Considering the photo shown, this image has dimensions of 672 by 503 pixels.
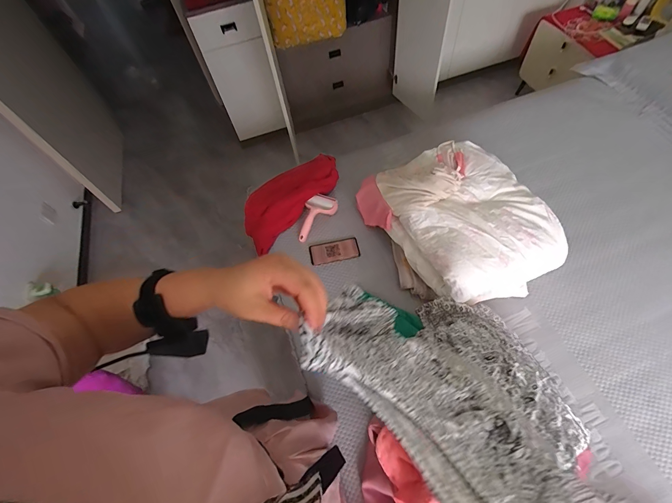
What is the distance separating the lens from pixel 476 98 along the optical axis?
1934mm

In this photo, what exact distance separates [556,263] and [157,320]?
37.60 inches

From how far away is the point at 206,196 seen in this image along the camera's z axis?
1775 millimetres

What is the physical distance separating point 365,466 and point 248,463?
1.893 ft

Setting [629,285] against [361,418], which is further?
[629,285]

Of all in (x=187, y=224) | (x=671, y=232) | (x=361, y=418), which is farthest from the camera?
(x=187, y=224)

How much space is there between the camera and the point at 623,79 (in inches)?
50.05

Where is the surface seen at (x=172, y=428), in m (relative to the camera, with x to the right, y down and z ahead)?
(-0.120, 0.129, 0.237)

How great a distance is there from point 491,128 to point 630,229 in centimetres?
54.8

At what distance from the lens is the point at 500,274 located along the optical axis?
834mm

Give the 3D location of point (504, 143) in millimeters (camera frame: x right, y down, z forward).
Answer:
(607, -392, 1168)

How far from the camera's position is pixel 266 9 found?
127.0 centimetres

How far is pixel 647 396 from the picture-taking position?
77.0cm

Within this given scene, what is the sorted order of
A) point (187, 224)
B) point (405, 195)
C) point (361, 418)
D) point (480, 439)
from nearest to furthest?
point (480, 439)
point (361, 418)
point (405, 195)
point (187, 224)

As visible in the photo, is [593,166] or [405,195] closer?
[405,195]

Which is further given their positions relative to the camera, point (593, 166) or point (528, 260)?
point (593, 166)

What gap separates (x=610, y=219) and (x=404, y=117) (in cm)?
114.0

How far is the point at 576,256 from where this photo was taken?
0.952m

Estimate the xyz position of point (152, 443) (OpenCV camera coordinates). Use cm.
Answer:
(-12.5, 13.1, 22.0)

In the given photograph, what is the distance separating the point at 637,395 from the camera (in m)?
0.773

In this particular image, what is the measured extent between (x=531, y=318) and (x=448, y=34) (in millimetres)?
1464

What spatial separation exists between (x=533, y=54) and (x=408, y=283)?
174.0 centimetres

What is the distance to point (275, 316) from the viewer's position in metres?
0.319
